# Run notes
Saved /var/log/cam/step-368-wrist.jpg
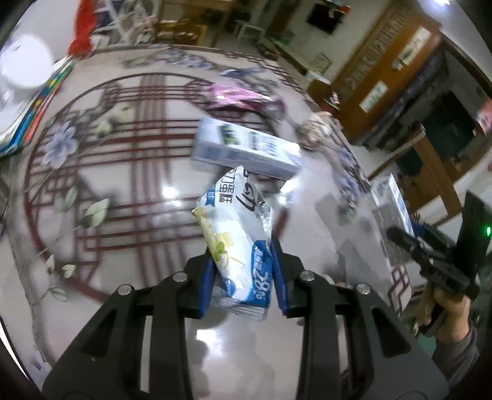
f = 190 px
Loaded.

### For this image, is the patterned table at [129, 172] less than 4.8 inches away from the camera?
Nope.

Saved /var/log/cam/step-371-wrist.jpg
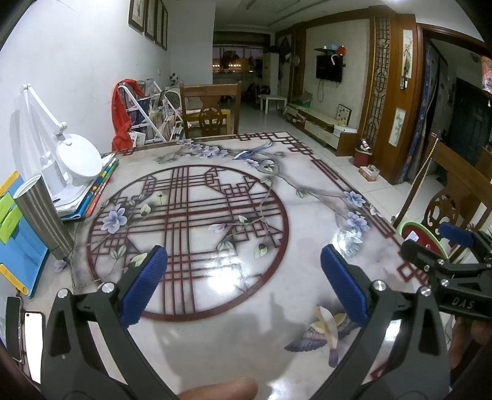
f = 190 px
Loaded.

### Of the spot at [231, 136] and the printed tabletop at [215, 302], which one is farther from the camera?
The spot at [231, 136].

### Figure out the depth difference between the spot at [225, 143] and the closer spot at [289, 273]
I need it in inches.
Roughly 16.2 inches.

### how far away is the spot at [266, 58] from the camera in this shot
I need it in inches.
Roughly 163.6 inches.

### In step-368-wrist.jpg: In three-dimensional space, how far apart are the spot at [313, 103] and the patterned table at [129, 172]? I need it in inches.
Roughly 20.5 inches.

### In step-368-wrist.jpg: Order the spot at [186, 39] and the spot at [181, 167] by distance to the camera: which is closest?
The spot at [181, 167].

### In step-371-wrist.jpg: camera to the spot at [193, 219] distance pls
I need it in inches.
Roughly 14.2 inches.

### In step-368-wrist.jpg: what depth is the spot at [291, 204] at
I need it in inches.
Roughly 10.4 inches.

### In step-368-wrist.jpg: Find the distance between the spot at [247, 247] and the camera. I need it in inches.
Roughly 3.8 inches.

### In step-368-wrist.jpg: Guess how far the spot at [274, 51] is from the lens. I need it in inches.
Roughly 103.9 inches.

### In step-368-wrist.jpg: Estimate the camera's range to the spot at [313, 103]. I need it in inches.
Roughly 19.7 inches.

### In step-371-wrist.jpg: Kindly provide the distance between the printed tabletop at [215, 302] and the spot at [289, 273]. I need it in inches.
Roughly 4.7 inches.

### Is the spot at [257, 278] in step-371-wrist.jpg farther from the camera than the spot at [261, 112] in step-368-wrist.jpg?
Nope.

